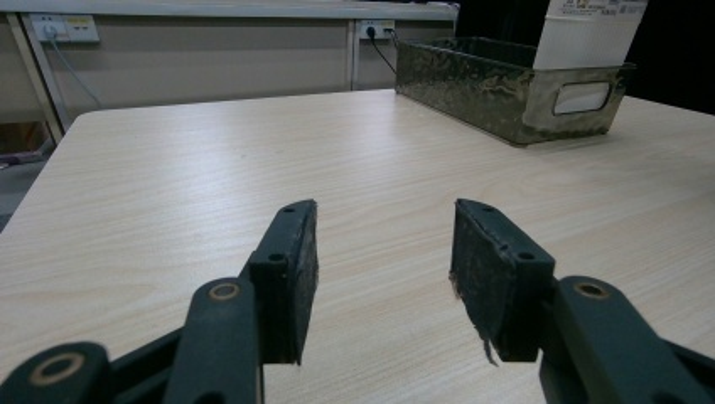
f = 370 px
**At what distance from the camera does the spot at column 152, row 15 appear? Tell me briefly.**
Approximately 128cm.

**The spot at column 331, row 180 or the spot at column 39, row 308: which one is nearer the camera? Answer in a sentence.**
It's the spot at column 39, row 308.

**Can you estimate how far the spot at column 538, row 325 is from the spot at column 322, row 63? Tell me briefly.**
171cm

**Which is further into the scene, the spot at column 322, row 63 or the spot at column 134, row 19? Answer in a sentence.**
The spot at column 322, row 63 is the more distant one.

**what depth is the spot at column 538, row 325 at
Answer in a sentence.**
That's 7cm.

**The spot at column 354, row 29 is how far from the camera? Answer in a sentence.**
Its depth is about 163cm.

